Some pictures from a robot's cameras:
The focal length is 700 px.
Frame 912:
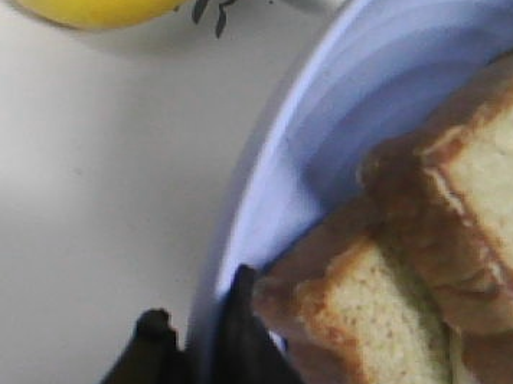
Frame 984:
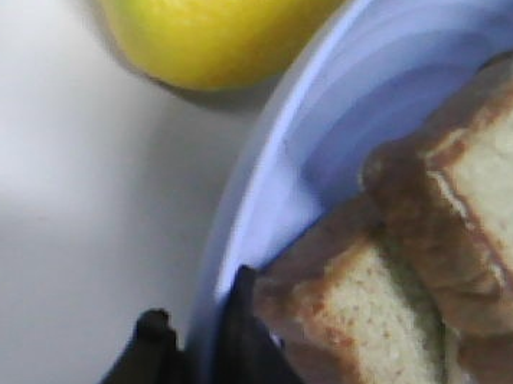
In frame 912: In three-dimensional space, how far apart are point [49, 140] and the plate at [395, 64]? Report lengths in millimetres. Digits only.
103
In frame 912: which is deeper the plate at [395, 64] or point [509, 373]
plate at [395, 64]
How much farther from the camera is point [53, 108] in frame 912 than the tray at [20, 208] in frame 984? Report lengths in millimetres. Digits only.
31
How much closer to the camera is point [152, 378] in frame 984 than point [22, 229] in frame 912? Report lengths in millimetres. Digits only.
106
